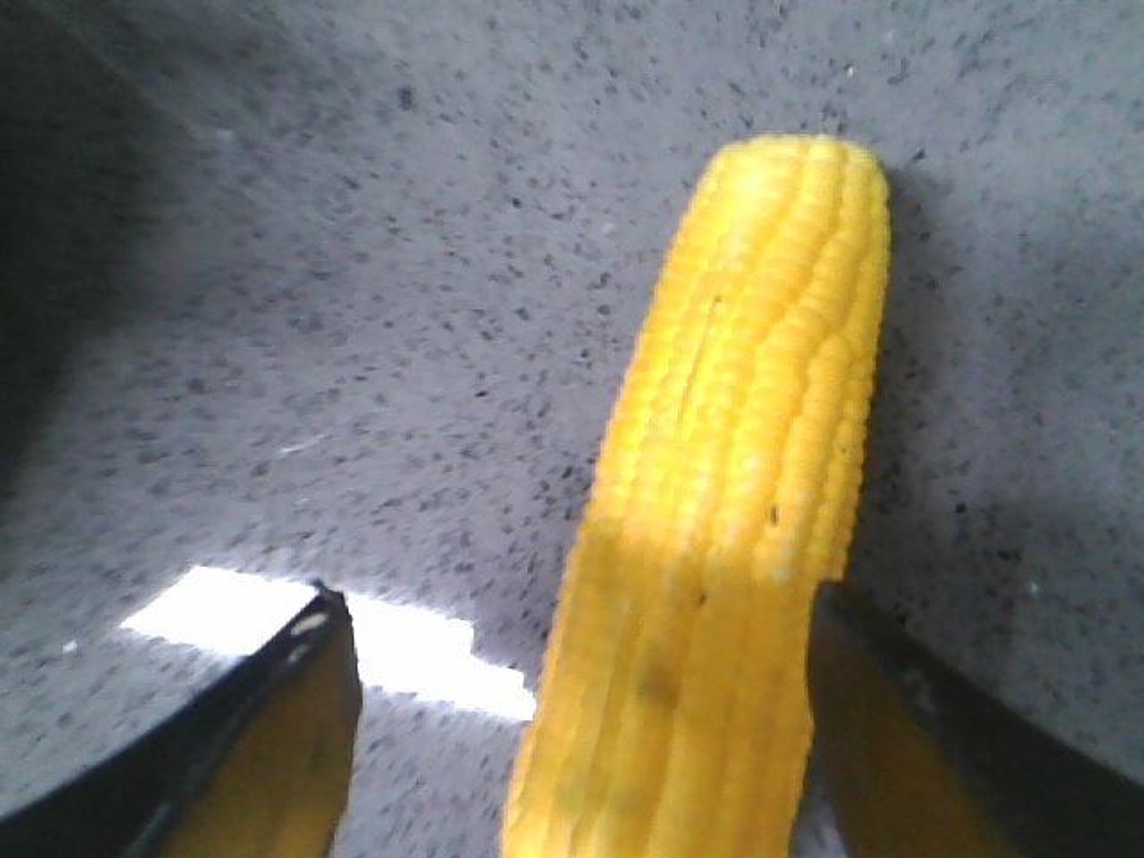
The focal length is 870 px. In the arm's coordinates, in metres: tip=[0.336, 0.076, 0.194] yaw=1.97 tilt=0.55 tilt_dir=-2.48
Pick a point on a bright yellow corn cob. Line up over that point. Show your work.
Bright yellow corn cob: at (665, 746)
Where the gripper would land: (615, 625)
Error right in the image ≈ 0.008 m
Error up in the image ≈ -0.020 m
Image right, in the arm's axes = (cos(yaw), sin(yaw)) = (cos(1.97), sin(1.97)) = (-0.389, 0.921)
Image up, in the arm's axes = (-sin(yaw), cos(yaw)) = (-0.921, -0.389)
Move = error right × image right + error up × image up = 0.008 × (-0.389, 0.921) + (-0.020) × (-0.921, -0.389) = (0.015, 0.015) m
New position = tip + move = (0.336, 0.076) + (0.015, 0.015) = (0.351, 0.091) m
Distance to move = √(0.015² + 0.015²) = 0.021 m
Lined up before moving (within 0.02 m)? 0.021 ≥ 0.02, so no
